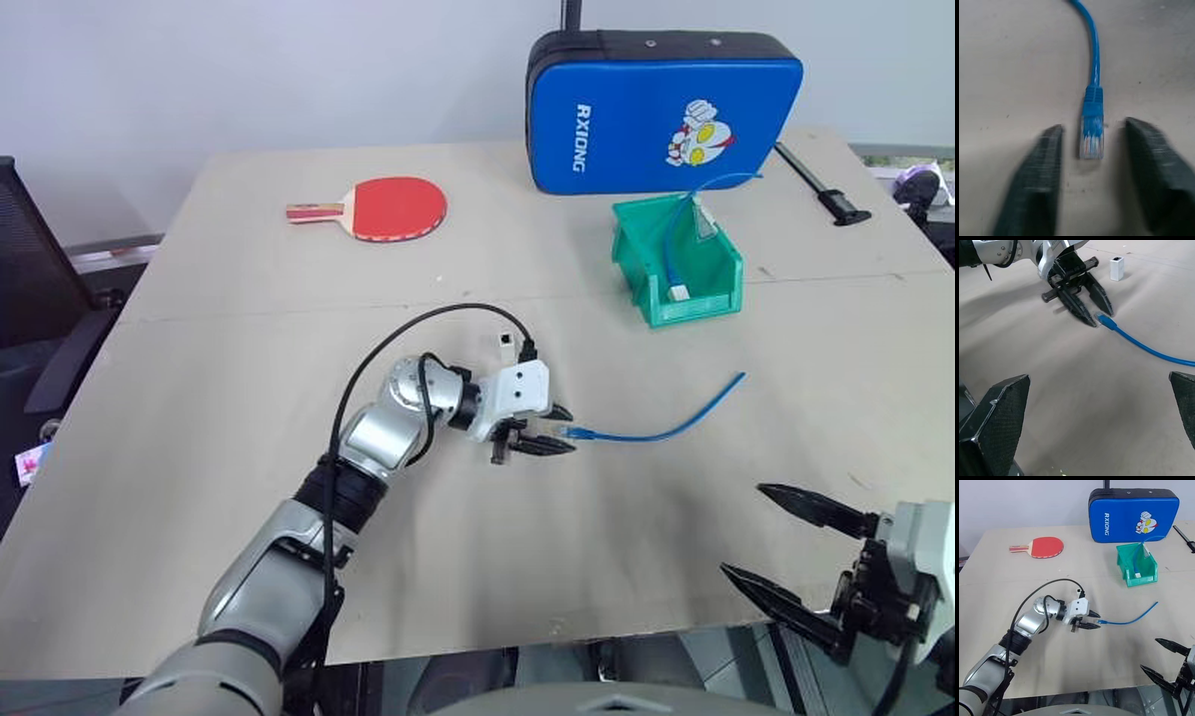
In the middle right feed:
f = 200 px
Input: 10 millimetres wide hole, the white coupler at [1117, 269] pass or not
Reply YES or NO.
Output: NO
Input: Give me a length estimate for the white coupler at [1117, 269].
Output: 42 millimetres
